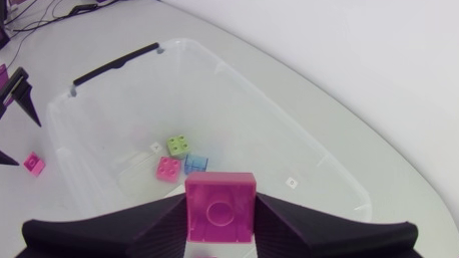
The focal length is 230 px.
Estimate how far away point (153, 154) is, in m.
0.360
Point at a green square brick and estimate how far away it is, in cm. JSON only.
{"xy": [177, 144], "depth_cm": 35.0}
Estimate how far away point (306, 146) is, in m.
0.198
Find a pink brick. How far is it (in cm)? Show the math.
Pixel: (168, 164)
Edge pixels: (166, 181), (170, 157)
Size in the image = √((170 − 166)² + (181 − 157)²) = 24 px
True size ≈ 3.6 cm
Distance from the camera = focal length × true size ÷ size in the image = 230 × 3.6 ÷ 24 = 34.5 cm
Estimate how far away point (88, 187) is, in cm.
31.1
